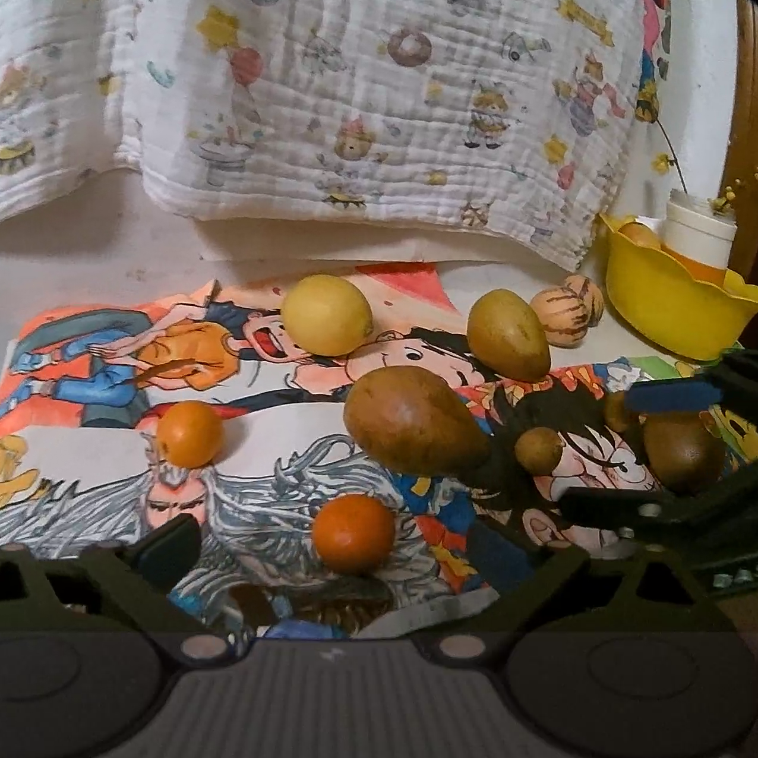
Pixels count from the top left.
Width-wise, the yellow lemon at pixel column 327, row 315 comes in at 6 centimeters.
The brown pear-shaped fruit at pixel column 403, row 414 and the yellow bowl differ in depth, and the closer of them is the brown pear-shaped fruit.
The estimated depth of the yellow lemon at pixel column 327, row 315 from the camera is 28 centimeters.
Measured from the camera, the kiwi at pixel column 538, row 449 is 22 centimeters away.
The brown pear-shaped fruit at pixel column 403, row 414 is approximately 5 centimeters in width.
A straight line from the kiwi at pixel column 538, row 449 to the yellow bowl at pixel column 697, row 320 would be 27 centimeters long.
